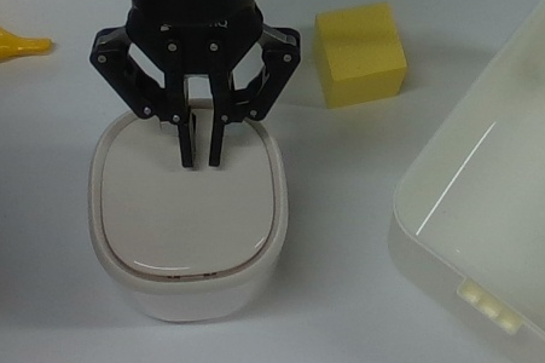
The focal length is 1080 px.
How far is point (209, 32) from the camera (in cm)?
65.5
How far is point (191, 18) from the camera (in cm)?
61.9
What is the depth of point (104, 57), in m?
0.666
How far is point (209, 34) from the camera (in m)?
0.656
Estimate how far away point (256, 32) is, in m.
0.656
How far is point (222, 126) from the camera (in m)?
0.700
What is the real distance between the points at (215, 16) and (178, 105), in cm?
8.9
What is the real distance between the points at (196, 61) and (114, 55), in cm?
5.2
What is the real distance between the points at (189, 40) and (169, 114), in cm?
5.8
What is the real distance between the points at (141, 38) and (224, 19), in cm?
6.2
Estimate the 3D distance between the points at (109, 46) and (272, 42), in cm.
10.1
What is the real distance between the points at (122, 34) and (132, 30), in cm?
1.1
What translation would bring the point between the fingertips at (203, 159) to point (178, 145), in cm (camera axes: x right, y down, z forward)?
-1.6, -1.0, -1.4
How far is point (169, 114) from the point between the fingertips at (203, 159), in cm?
5.2
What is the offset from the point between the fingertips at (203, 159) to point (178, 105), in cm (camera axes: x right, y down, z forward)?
-1.4, -3.8, -3.9
